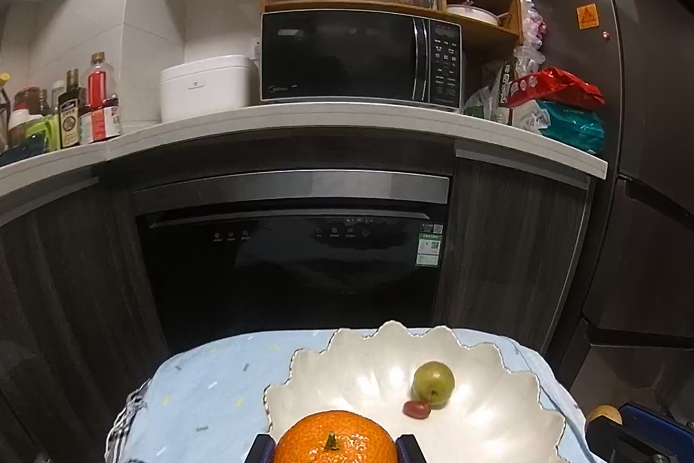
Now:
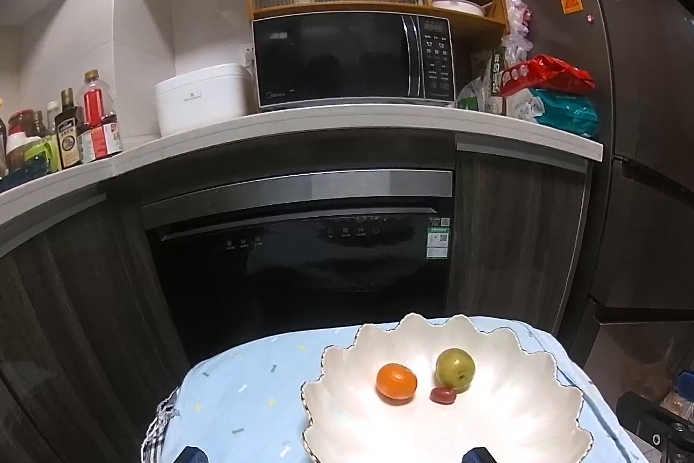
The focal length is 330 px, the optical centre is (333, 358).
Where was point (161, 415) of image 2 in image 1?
[130, 406]
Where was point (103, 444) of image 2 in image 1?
[76, 430]
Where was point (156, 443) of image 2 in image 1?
[122, 434]
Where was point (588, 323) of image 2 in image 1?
[579, 343]
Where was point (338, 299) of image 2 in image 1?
[322, 301]
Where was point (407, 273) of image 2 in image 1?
[395, 278]
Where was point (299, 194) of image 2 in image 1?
[293, 191]
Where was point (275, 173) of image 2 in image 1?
[270, 168]
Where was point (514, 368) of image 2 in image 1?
[495, 386]
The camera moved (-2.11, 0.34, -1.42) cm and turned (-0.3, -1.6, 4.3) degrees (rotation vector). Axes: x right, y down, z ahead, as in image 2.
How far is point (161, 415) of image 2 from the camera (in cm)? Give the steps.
Same point in image 1: (130, 406)
Lens distortion: too large to triangulate
Estimated depth ≈ 37.9 cm
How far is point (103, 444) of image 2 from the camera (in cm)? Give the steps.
Same point in image 1: (76, 430)
Lens distortion: too large to triangulate
Estimated depth ≈ 44.7 cm
